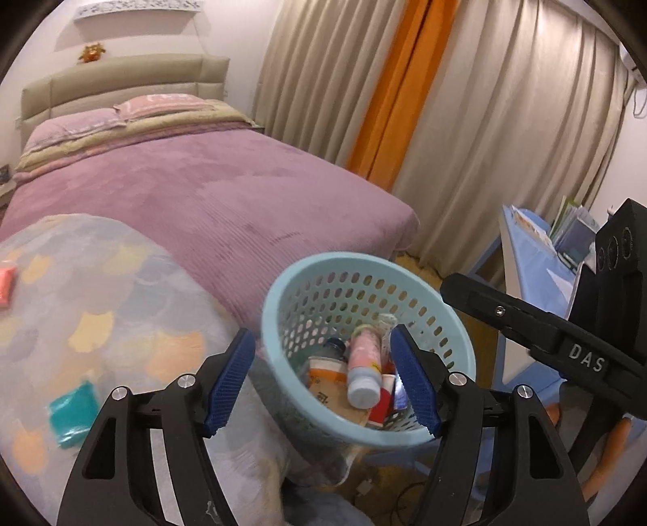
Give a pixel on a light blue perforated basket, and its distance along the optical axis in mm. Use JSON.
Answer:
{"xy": [283, 299], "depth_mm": 266}

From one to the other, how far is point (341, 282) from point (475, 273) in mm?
1562

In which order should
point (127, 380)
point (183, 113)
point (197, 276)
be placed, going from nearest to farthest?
point (127, 380) < point (197, 276) < point (183, 113)

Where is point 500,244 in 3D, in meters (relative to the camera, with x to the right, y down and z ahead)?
(1.187, -0.156, 1.376)

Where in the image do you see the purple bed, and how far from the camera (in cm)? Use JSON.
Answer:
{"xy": [222, 194], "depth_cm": 75.1}

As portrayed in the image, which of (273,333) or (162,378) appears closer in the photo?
(162,378)

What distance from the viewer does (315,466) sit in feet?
1.088

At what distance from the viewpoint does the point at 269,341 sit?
217mm

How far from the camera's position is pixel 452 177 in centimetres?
143.5

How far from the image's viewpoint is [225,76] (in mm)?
1666

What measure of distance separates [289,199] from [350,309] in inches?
21.47

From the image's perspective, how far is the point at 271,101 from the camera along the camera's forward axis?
2.027 m

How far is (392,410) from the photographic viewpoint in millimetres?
306

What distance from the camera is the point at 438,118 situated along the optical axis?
130.3cm

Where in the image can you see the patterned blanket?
[101, 303]

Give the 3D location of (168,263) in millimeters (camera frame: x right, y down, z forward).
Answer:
(-165, -5, 227)

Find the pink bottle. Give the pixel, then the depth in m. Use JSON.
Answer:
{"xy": [364, 364], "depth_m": 0.314}

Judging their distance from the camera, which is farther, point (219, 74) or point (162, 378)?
point (219, 74)

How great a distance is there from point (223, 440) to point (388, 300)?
0.324m

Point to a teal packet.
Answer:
(72, 412)

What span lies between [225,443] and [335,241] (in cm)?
62.5

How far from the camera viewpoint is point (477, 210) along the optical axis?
1.415 metres
